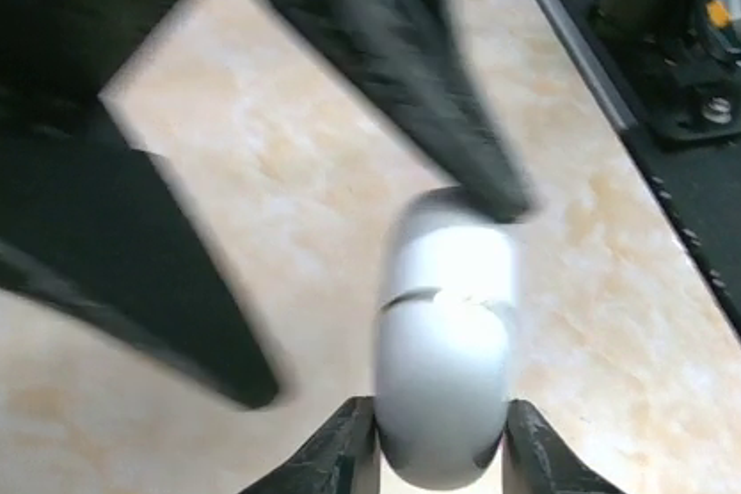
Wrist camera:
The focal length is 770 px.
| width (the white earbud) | 21 mm |
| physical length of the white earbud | 49 mm |
